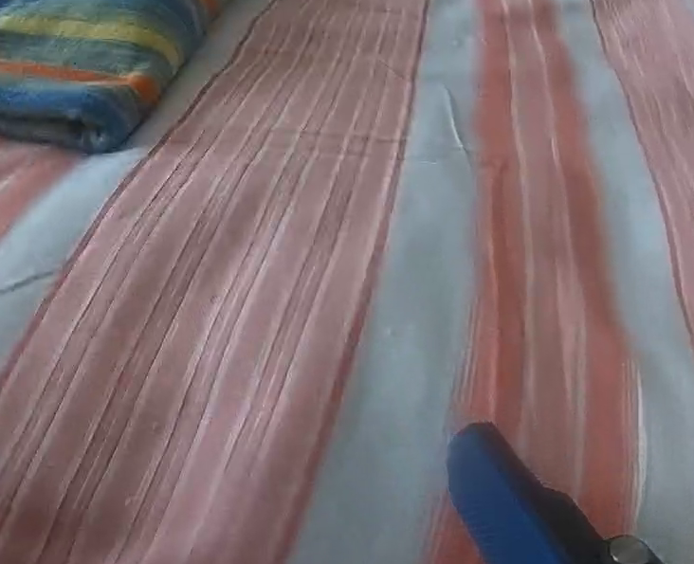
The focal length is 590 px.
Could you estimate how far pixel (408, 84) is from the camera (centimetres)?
approximately 23.2 centimeters
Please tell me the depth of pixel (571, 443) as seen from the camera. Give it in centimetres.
approximately 14.4 centimeters
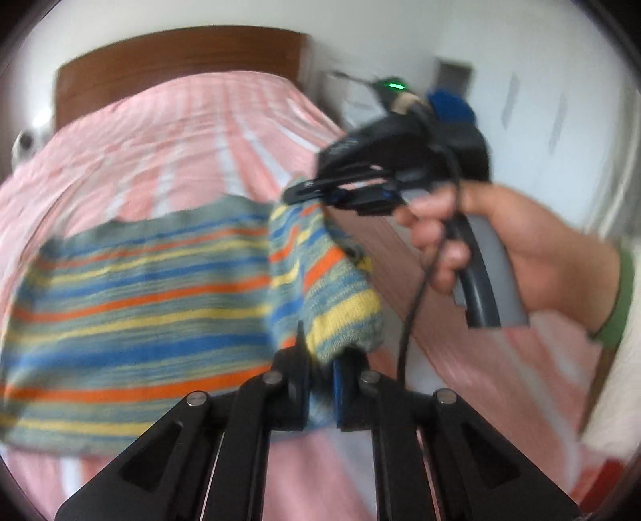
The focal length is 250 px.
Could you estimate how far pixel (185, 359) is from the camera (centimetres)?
approximately 13.7 centimeters
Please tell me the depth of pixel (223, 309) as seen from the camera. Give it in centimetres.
approximately 17.3 centimeters
